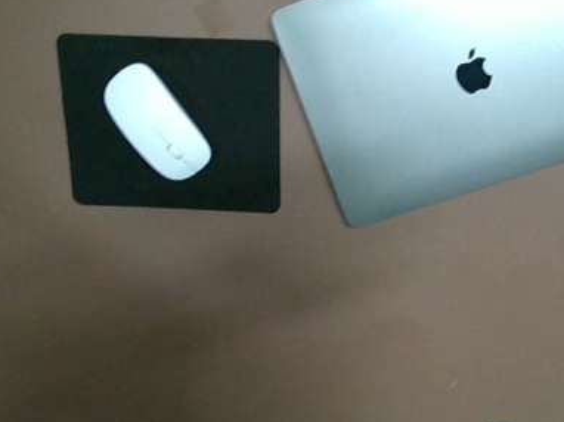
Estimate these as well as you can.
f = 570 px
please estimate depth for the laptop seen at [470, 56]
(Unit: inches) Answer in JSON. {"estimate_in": 19.2}
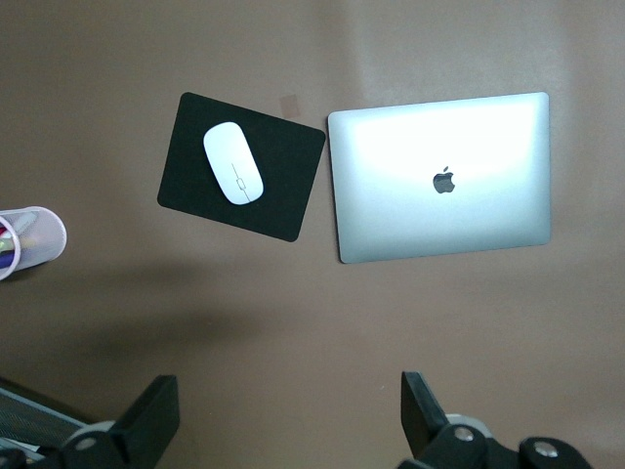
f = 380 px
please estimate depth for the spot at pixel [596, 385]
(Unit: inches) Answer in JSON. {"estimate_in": 22.7}
